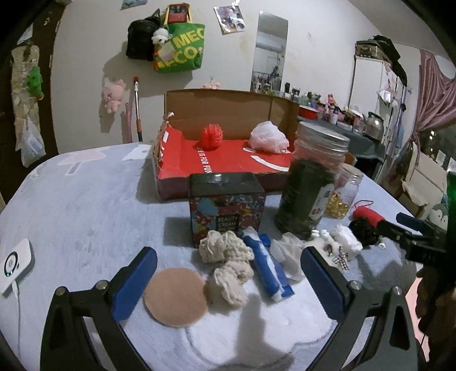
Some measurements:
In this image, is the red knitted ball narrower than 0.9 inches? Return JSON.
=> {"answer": false}
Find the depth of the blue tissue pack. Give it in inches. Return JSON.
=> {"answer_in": 5.6}
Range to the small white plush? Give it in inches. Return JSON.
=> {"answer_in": 6.7}
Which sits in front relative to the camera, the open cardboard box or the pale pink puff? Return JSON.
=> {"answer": "pale pink puff"}
